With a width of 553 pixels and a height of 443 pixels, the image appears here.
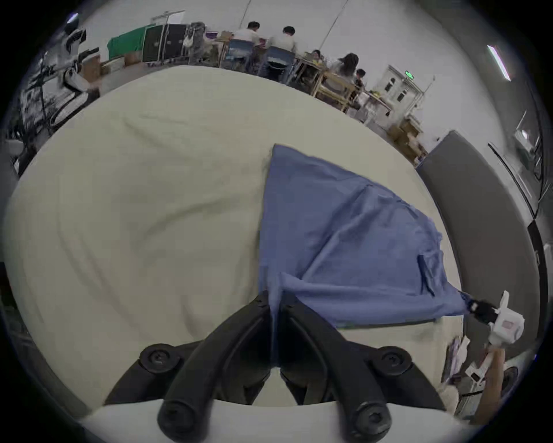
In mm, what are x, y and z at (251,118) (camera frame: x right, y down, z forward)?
(-74, -305, 414)

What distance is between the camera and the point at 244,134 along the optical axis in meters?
0.354

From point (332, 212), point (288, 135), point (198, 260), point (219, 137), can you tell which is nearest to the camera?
point (198, 260)

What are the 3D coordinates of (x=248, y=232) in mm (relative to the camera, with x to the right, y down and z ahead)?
(-40, 15, 231)

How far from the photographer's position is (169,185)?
222mm

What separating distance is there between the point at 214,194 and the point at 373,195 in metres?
0.317

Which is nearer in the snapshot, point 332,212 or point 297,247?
point 297,247

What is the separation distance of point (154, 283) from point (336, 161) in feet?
1.613

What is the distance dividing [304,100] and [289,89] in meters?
0.172

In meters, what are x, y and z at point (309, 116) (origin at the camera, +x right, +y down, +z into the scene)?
(0.134, -0.435, 0.577)

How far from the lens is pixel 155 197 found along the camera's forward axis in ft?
0.671

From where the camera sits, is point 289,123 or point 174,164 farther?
point 289,123

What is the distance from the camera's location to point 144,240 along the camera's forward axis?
6.71 inches

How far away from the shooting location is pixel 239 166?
0.292m

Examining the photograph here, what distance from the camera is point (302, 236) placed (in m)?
0.191

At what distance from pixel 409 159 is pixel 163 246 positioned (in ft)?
18.808

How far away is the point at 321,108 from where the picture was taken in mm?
735

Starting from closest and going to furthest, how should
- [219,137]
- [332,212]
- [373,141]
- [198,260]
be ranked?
[198,260]
[332,212]
[219,137]
[373,141]

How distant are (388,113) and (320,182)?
127.74 inches

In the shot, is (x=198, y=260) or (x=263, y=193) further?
(x=263, y=193)

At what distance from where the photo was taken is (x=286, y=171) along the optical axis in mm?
253

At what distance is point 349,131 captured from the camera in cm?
67.4

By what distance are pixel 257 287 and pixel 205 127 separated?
1.211 feet
